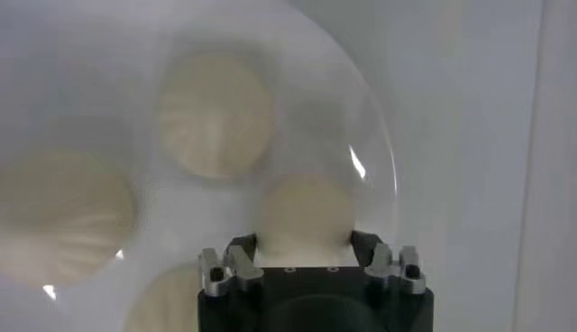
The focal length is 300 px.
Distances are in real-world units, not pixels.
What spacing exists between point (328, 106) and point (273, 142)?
52mm

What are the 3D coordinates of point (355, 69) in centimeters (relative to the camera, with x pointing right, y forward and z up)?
(5.0, 22.9, 7.8)

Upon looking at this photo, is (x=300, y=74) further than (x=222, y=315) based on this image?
Yes

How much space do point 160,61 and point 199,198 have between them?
97 millimetres

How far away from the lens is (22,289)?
0.185m

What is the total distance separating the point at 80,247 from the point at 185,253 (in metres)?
0.065

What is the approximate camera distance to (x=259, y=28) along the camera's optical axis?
20.6cm

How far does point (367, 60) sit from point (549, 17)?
228mm

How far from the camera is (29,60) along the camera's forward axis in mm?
169

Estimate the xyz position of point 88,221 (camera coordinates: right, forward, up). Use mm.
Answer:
(-121, 177, -30)

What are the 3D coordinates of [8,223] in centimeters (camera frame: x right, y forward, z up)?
(-15.9, 16.6, -2.9)

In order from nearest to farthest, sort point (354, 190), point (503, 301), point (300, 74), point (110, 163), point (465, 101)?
point (110, 163) < point (300, 74) < point (354, 190) < point (465, 101) < point (503, 301)

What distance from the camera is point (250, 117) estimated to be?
0.220 meters

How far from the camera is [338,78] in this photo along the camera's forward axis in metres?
0.228

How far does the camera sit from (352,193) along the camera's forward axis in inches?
9.82

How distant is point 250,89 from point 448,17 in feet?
0.679

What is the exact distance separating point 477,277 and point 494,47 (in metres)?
0.239

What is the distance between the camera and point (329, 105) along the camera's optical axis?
0.233 meters

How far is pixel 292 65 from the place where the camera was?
0.723 feet

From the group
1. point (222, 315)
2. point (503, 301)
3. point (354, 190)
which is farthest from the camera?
point (503, 301)

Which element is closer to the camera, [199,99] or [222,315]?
[222,315]

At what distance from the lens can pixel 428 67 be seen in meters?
0.274

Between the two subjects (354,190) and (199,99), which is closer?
(199,99)
